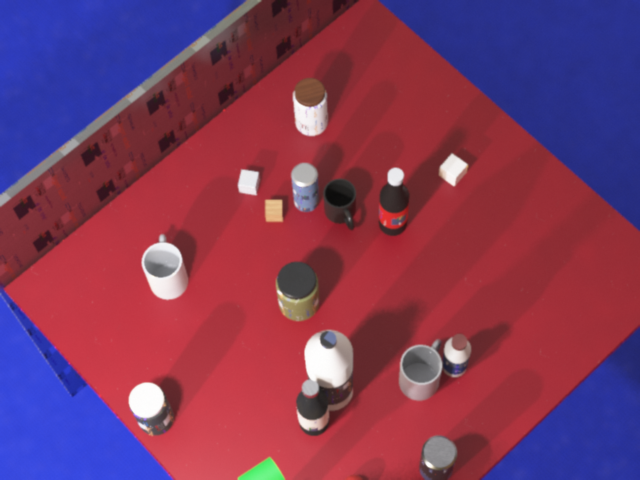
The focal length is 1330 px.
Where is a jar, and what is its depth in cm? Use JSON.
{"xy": [310, 106], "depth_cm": 277.4}
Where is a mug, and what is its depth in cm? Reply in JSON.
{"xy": [165, 270], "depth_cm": 277.4}
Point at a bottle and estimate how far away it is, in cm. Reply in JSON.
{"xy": [312, 409], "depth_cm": 248.6}
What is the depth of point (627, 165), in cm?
371.0
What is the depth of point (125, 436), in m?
3.442
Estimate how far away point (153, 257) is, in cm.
271.8
